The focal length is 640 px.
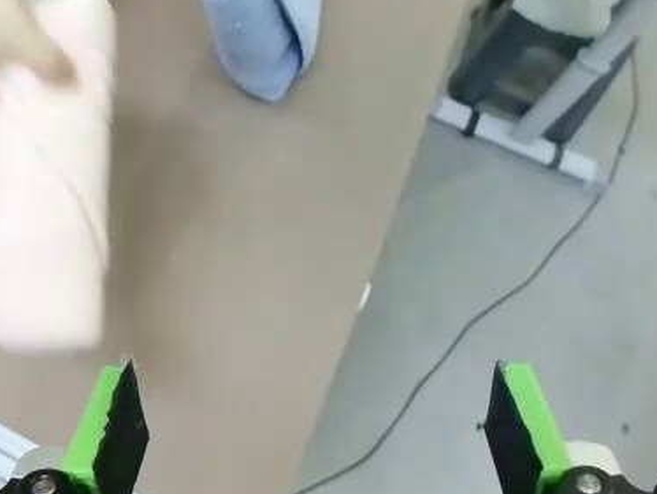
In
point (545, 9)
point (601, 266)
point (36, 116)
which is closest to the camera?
point (36, 116)

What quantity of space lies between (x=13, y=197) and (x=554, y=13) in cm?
106.3

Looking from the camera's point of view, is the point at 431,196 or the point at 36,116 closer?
the point at 36,116

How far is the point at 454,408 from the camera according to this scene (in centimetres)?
141.0

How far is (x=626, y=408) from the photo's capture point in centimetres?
142.9

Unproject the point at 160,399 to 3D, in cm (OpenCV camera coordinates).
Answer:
(-13.5, 12.6, 50.0)

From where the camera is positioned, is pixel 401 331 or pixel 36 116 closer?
pixel 36 116

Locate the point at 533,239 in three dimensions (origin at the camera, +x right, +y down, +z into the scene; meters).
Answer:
(0.493, -0.013, 1.493)

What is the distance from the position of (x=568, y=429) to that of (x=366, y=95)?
115.9 cm

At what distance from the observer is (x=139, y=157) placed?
0.536 metres

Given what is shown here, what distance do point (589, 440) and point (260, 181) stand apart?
1227mm

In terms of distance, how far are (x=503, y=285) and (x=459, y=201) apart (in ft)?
0.739

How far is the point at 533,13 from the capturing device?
1.126 meters

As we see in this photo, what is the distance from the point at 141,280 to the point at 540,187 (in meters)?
1.224

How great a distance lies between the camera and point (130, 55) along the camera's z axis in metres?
0.553

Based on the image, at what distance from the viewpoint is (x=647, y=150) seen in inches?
61.45

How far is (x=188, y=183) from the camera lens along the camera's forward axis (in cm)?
53.4

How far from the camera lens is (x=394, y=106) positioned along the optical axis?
559 millimetres

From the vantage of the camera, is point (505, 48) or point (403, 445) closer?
point (505, 48)

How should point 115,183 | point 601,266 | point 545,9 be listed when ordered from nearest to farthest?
point 115,183
point 545,9
point 601,266

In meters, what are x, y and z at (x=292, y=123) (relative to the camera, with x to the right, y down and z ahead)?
(-0.031, -0.107, 0.550)

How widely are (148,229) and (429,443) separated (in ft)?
3.454

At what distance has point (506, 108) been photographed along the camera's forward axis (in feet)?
4.871
